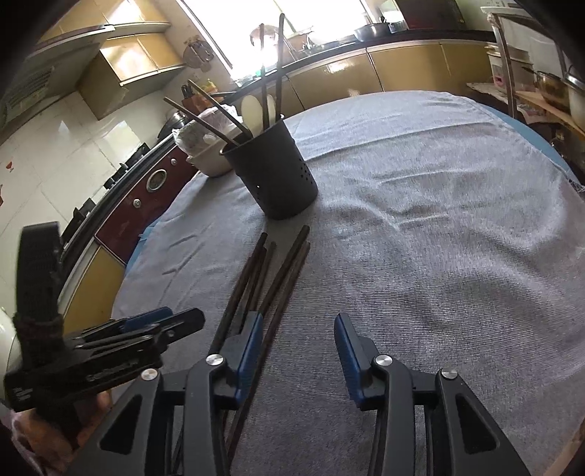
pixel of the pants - not visible
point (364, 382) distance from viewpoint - 0.070 m
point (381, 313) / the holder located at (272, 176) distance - 0.164 m
